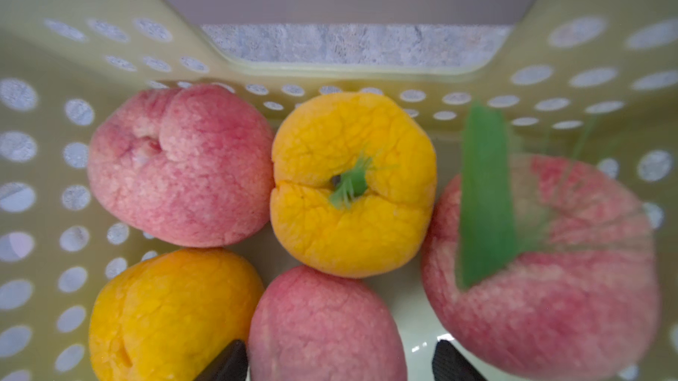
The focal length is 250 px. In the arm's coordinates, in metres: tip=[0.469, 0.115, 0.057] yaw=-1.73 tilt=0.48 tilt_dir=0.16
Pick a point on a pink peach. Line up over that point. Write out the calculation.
Pink peach: at (325, 348)
Spot straight below the gripper: (343, 354)
Offset right in the picture: about -0.002 m
Offset up in the picture: about 0.014 m
Picture right, in the arm's axes = (cos(yaw), sin(yaw)) = (cos(-1.73), sin(-1.73)) = (-0.159, -0.987)
Picture up, in the arm's axes = (-sin(yaw), cos(yaw)) = (0.987, -0.159)
Move = offset right * picture right + offset up * picture up = -0.002 * (-0.159, -0.987) + 0.014 * (0.987, -0.159) = (0.014, 0.000) m
New position = tip + move = (0.469, 0.115) + (0.014, 0.000) = (0.483, 0.115) m
Length of the move = sqrt(0.014^2 + 0.000^2) = 0.014 m
Lined up before moving (within 0.02 m)? 0.014 < 0.02, so yes
